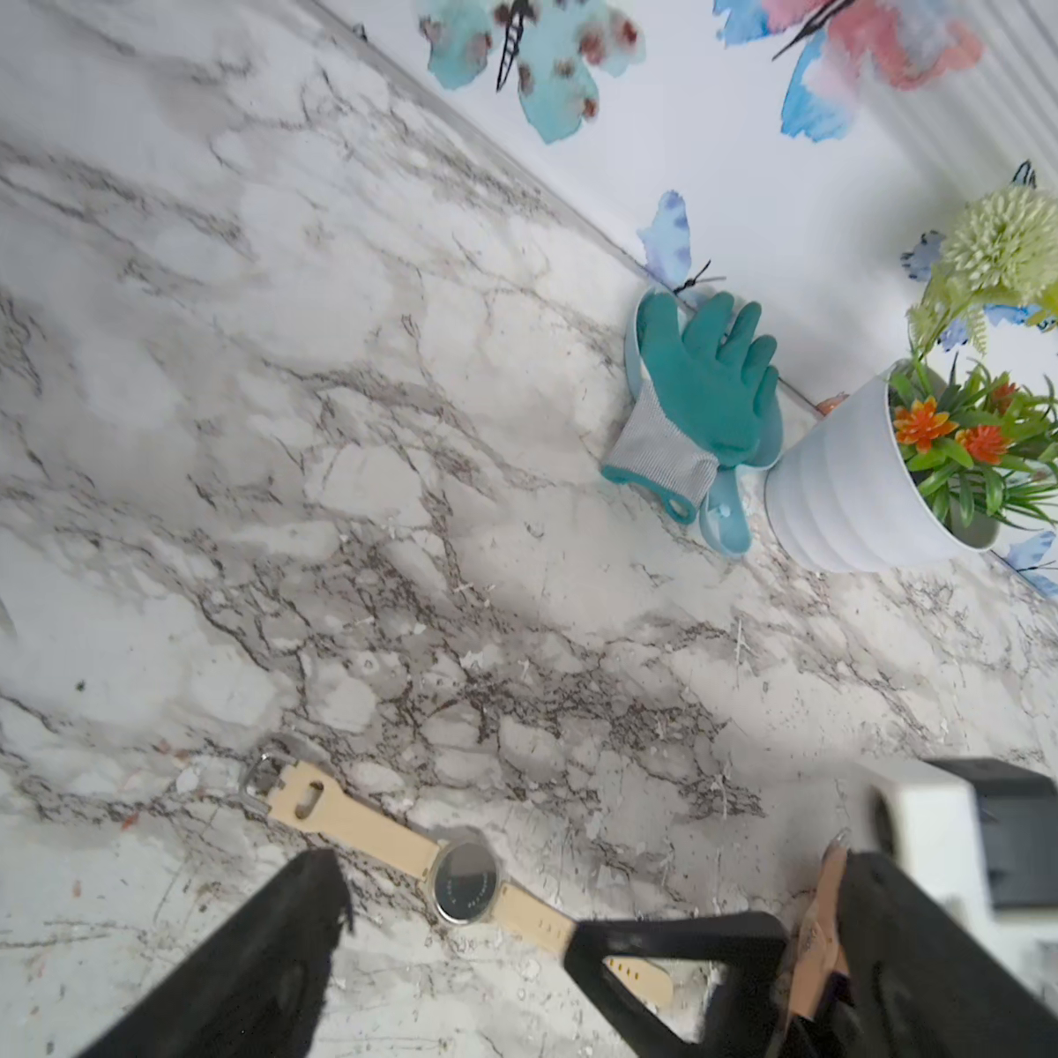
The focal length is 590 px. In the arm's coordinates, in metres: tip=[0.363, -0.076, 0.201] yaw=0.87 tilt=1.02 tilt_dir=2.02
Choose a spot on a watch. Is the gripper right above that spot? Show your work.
Watch: pixel (458, 872)
Spot straight below the gripper: (325, 842)
Gap right in the picture ~ 0.056 m
Gap up in the picture ~ -0.012 m
Picture right, in the arm's axes = (cos(yaw), sin(yaw)) = (cos(0.87), sin(0.87)) = (0.645, 0.764)
Picture up, in the arm's axes = (-sin(yaw), cos(yaw)) = (-0.764, 0.645)
Move = gap right * picture right + gap up * picture up = 0.056 * (0.645, 0.764) + (-0.012) * (-0.764, 0.645) = (0.045, 0.035) m
Target = tip + move = (0.363, -0.076) + (0.045, 0.035) = (0.408, -0.041) m
Length of the move = sqrt(0.045**2 + 0.035**2) = 0.057 m
Lined up (within 0.02 m)? 0.057 >= 0.02, so no
